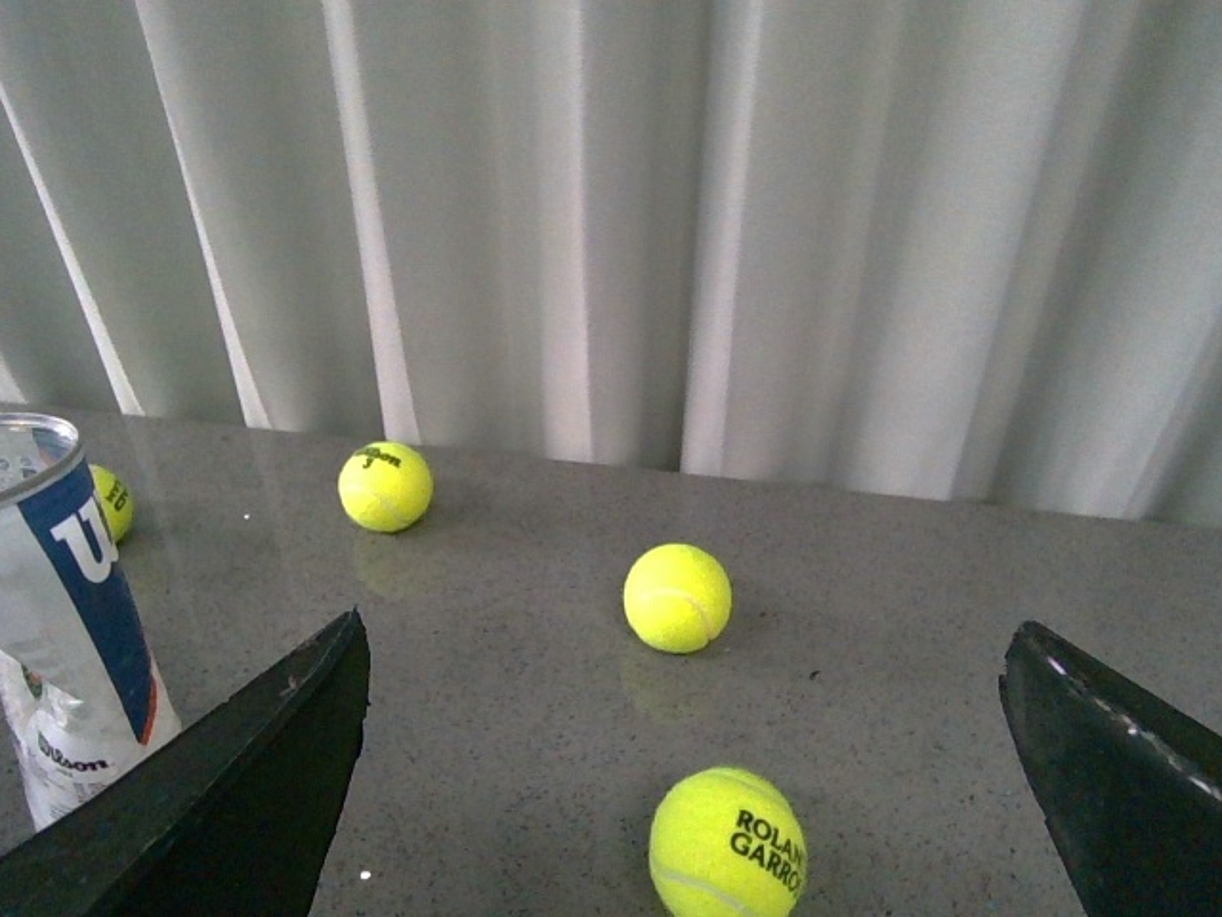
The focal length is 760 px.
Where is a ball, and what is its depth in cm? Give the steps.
Pixel: (728, 849)
Edges: (650, 841), (802, 841)
Apparent size = 802 - 650 = 152 px
Real size ≈ 6.6 cm
Depth = focal length * real size / apparent size = 760 * 6.6 / 152 = 33.0 cm
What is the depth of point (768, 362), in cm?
62.2
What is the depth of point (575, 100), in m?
0.52
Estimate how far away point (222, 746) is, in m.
0.07
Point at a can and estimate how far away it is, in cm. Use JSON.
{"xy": [86, 702], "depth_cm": 28.4}
